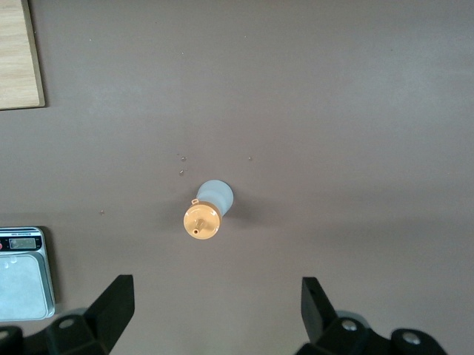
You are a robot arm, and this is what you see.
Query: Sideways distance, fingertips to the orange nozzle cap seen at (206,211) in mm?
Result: left by 33
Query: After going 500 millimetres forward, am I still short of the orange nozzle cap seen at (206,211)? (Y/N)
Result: N.
